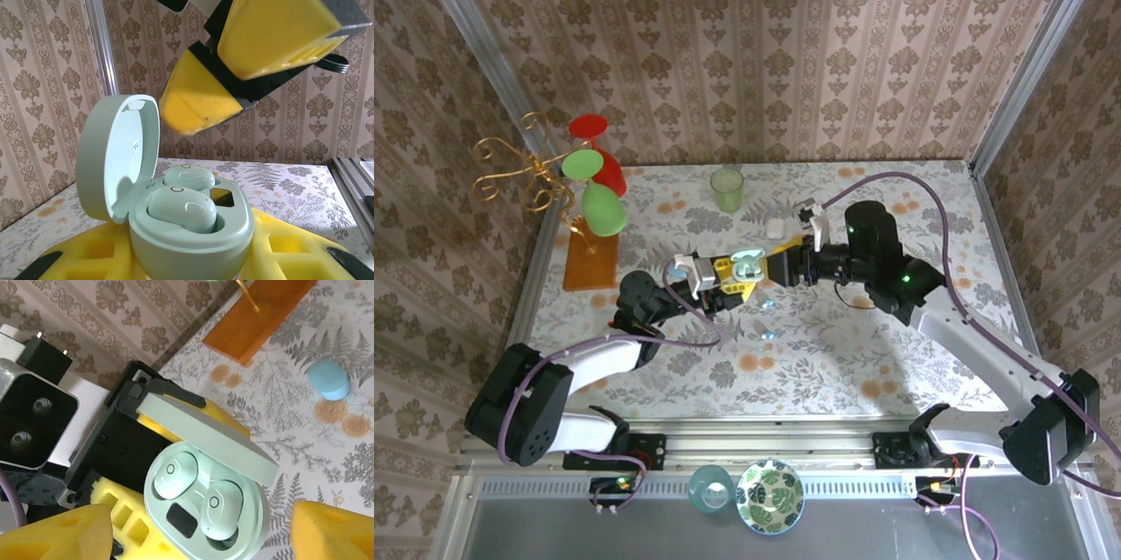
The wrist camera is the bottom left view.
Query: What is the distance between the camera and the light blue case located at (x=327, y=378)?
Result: Somewhere near 16.4 inches.
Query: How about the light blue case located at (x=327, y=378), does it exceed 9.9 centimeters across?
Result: No
